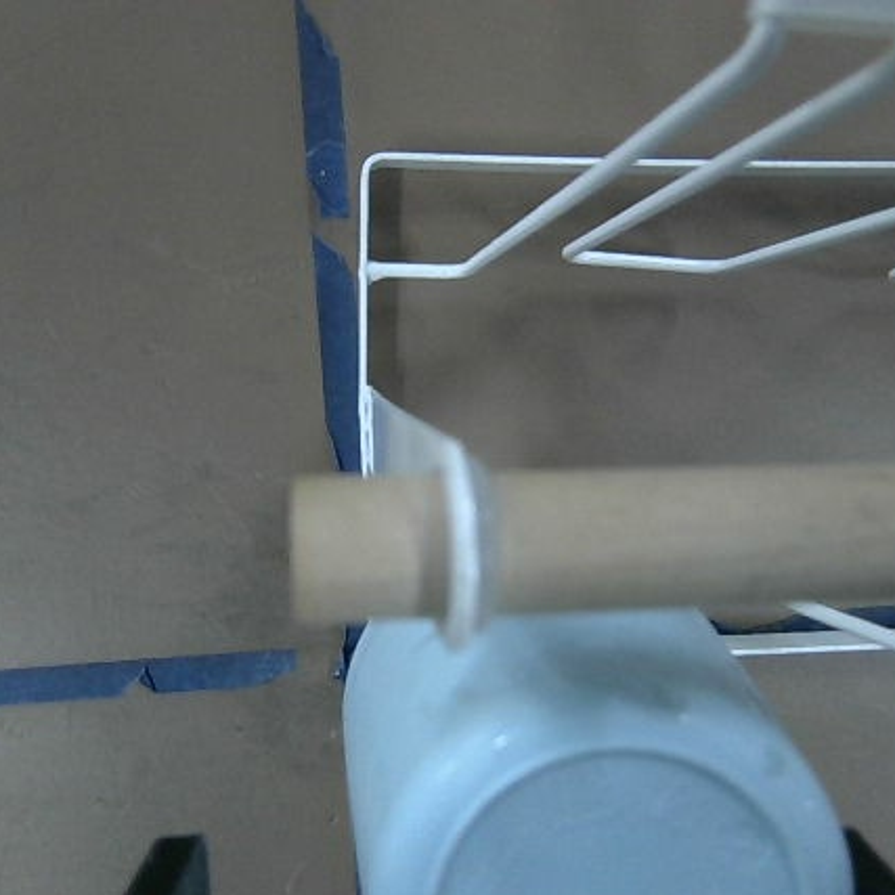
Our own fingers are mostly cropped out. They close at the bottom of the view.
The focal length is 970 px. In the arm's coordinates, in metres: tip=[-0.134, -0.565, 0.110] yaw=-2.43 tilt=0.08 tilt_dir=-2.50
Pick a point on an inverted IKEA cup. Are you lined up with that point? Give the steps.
Inverted IKEA cup: at (604, 837)
Spot straight below the gripper: (441, 676)
Error right in the picture ≈ 0.004 m
Error up in the picture ≈ 0.029 m (as if seen from straight overhead; perspective puts the point's pixel below the landing spot)
Picture right, in the arm's axes = (cos(yaw), sin(yaw)) = (cos(-2.43), sin(-2.43)) = (-0.757, -0.653)
Picture up, in the arm's axes = (-sin(yaw), cos(yaw)) = (0.653, -0.757)
Move = error right * picture right + error up * picture up = 0.004 * (-0.757, -0.653) + 0.029 * (0.653, -0.757) = (0.016, -0.025) m
New position = tip + move = (-0.134, -0.565) + (0.016, -0.025) = (-0.118, -0.590) m
Length of the move = sqrt(0.016^2 + (-0.025)^2) = 0.030 m
Lined up (within 0.02 m)? 0.030 >= 0.02, so no
